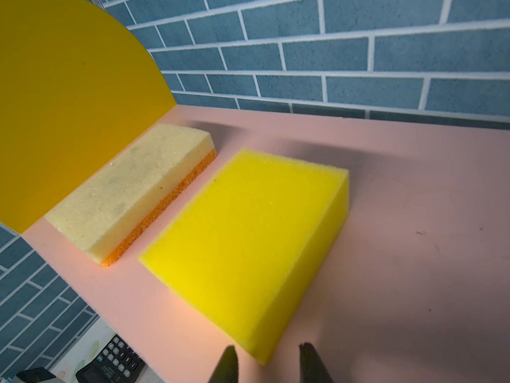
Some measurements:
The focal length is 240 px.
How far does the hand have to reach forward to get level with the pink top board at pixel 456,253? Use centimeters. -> 3
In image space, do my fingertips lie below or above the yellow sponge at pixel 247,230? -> Below
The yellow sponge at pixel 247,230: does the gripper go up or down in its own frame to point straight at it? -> up
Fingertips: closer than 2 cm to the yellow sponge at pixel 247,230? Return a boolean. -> False
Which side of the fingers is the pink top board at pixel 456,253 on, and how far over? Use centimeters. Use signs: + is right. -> 9
